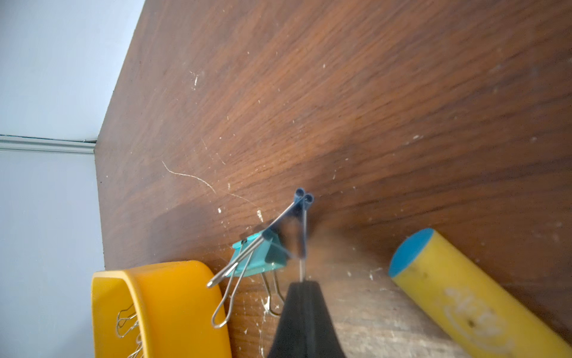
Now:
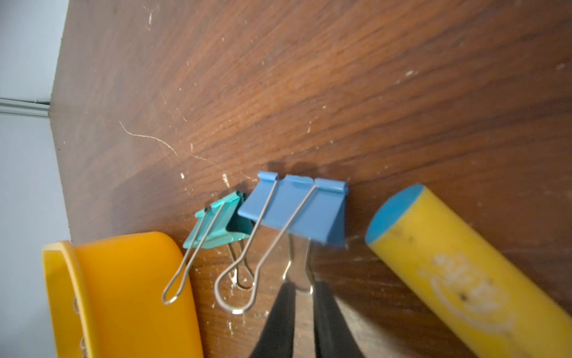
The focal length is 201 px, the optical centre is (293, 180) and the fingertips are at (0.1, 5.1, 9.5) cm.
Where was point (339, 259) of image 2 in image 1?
[365, 289]
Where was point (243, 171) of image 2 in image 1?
[276, 209]
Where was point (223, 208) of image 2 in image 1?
[261, 241]
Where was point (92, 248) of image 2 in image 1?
[146, 275]
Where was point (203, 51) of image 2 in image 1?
[242, 109]
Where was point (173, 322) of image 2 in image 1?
[210, 347]
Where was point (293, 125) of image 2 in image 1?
[320, 172]
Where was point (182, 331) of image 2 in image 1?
[218, 356]
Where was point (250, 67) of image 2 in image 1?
[282, 124]
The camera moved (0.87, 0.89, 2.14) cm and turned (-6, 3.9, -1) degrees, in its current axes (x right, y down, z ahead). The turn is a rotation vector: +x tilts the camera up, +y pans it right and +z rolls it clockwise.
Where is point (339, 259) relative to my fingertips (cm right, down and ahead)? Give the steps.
Same point in image 1: (365, 289)
Lens distortion: small
Without the rotation = (365, 289) rotated by (6, -3.9, 1) degrees = (345, 262)
Disparity in x = 345 - 339 = 6 px, too small to triangulate
Depth by eye ≈ 9.4 cm
Right of the camera ≈ 2.2 cm
Down from the camera ≈ 3.5 cm
From the fingertips = (right, down, depth) - fingertips = (2.2, 3.5, 9.4) - (0.1, 5.1, 9.5) = (2.1, -1.6, -0.1) cm
Between the fingers? maybe
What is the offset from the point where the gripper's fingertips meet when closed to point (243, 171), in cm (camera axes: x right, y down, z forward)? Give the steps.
Same point in image 1: (276, 209)
Lens distortion: small
Without the rotation = (276, 209) rotated by (6, -3.9, 1) degrees = (262, 187)
Disparity in x = 262 - 243 = 19 px
Pixels from centre = 262 - 293 = -31 px
Depth = (focal length · move right - pixels from centre · move ahead) / disparity = (201 · 0.87 - (-31) · 2.14) / 19 = (174.87 - (-66.34)) / 19 = 241.21 / 19 = 12.7 cm
Right of the camera = (x - centre x) · depth / focal length = (243 - 293) · 12.7 / 201 = -3.2 cm
Down from the camera = (y - centre y) · depth / focal length = (171 - 180) · 12.7 / 201 = -0.6 cm
From the fingertips = (right, down, depth) - fingertips = (-3.2, -0.6, 12.7) - (0.1, 5.1, 9.5) = (-3.3, -5.7, 3.2) cm
Between the fingers? no
